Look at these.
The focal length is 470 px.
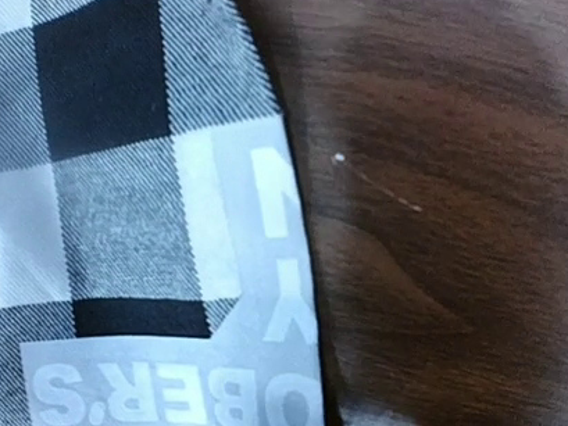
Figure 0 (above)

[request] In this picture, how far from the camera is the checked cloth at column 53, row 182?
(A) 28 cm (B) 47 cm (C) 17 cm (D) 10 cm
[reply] (D)
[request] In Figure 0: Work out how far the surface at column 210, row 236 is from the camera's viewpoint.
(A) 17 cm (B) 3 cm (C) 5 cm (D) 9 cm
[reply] (D)
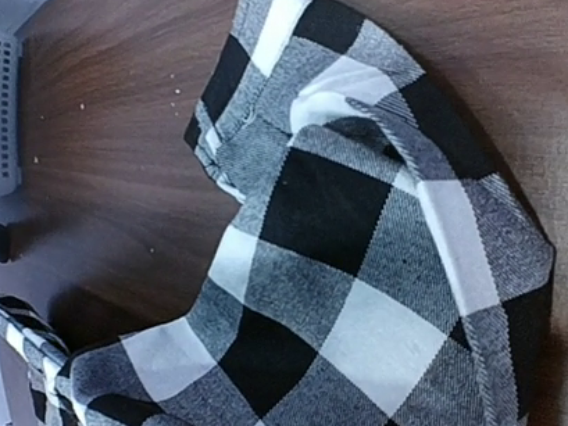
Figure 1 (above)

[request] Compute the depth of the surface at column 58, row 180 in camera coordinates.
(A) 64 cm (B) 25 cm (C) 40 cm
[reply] (C)
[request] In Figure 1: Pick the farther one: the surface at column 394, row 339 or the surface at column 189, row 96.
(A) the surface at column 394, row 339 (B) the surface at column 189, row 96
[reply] (B)
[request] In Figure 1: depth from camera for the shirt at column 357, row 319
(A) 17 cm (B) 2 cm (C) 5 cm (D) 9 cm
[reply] (A)
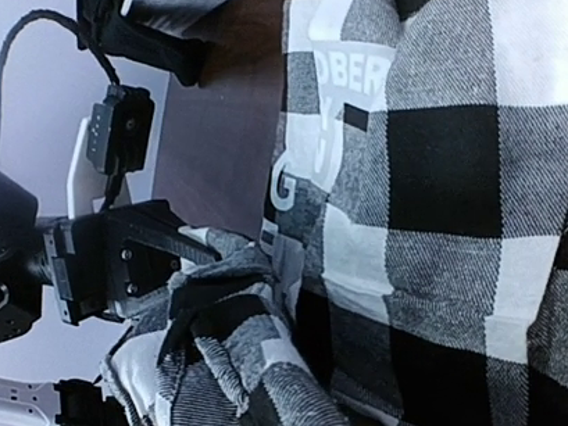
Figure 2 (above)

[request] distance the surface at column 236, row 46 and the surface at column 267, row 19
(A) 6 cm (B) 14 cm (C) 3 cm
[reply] (A)
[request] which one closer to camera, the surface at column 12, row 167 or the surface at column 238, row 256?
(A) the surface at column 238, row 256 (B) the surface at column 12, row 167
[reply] (A)
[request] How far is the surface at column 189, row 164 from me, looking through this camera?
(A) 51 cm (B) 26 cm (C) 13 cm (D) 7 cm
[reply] (A)
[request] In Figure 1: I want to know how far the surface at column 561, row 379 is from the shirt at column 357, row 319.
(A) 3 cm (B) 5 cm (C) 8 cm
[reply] (C)
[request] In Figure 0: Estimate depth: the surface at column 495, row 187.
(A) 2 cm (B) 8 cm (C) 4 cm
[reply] (B)
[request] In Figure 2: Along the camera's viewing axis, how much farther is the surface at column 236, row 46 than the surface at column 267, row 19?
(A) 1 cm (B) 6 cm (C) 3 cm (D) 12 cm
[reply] (B)
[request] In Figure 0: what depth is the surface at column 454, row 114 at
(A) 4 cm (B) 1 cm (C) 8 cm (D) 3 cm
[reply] (C)
